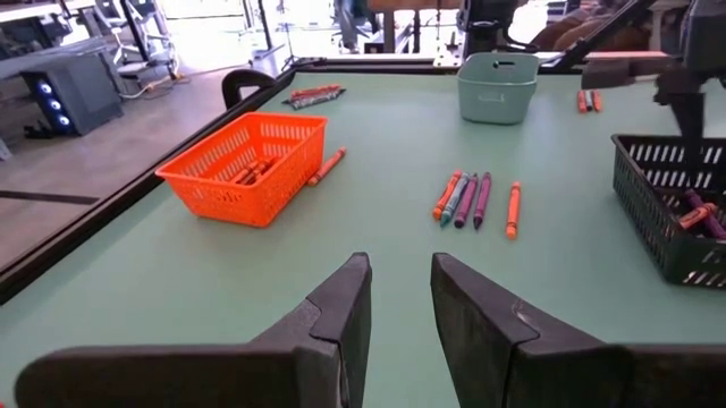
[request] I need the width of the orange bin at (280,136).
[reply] 0.163 m.
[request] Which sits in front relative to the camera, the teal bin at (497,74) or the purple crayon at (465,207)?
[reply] The purple crayon.
